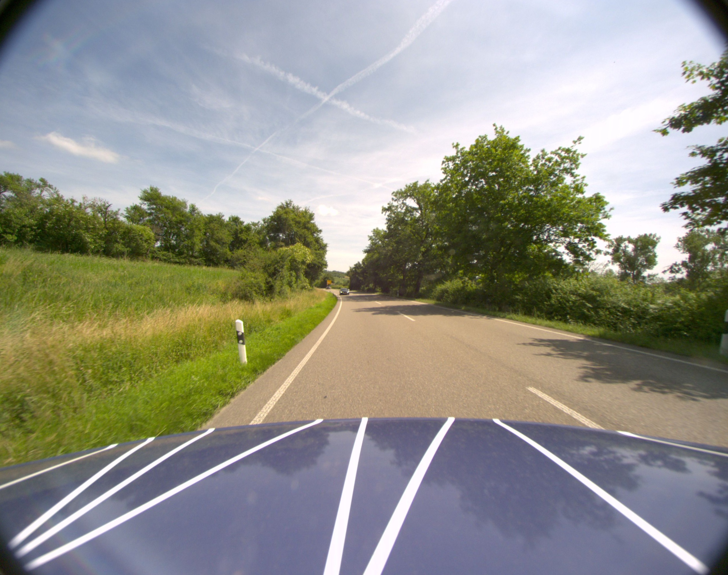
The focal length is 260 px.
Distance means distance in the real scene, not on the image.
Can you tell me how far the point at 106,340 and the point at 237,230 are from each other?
4878cm

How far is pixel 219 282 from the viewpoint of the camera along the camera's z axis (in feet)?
56.2

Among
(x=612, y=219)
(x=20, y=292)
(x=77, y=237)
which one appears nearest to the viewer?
(x=20, y=292)

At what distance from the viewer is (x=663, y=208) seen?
21.8 ft

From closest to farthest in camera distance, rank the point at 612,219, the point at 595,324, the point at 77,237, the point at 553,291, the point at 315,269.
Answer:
1. the point at 595,324
2. the point at 553,291
3. the point at 612,219
4. the point at 77,237
5. the point at 315,269

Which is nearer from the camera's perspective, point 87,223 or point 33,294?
point 33,294

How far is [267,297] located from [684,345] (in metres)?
19.8

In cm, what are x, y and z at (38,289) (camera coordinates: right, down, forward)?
(-933, -3, 728)

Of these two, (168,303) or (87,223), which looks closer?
(168,303)

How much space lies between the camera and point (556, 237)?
594 inches

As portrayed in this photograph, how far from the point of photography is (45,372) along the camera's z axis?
3109 mm

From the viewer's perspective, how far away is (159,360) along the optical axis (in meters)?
5.31

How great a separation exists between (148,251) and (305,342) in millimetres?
34783

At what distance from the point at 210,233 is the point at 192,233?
829cm

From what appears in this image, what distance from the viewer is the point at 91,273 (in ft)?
35.3

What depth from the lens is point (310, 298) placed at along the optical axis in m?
25.5

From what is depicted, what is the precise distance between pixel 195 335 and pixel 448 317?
1084 cm

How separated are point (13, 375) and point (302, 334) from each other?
5.82 m

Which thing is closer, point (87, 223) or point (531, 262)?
point (531, 262)

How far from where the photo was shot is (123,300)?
26.8 feet

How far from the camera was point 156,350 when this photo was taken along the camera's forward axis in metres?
5.33

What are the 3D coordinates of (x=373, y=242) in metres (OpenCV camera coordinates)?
(1.45, -8.18, 44.27)

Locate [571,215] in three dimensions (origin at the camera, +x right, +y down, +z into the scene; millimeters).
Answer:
(10338, -3759, 12790)
